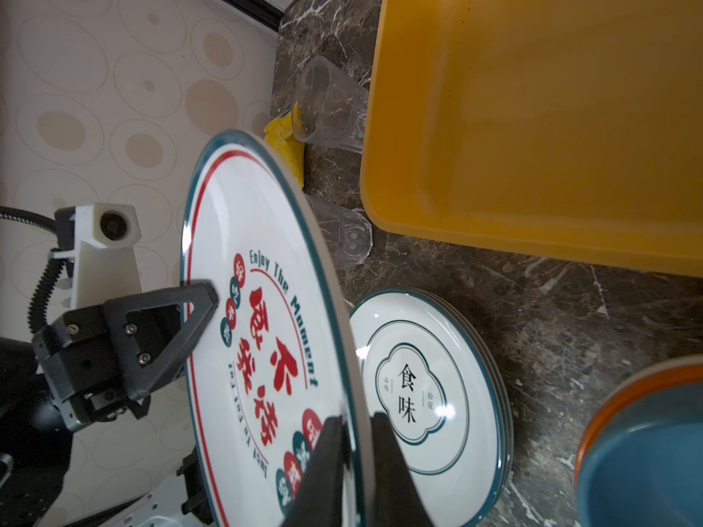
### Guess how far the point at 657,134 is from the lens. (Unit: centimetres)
17.2

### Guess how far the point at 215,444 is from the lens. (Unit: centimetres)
20.5

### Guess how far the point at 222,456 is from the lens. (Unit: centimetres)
20.0

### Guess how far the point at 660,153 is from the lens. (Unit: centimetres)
17.0

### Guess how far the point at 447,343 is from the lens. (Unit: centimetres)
25.9

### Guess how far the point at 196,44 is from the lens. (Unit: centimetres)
59.2

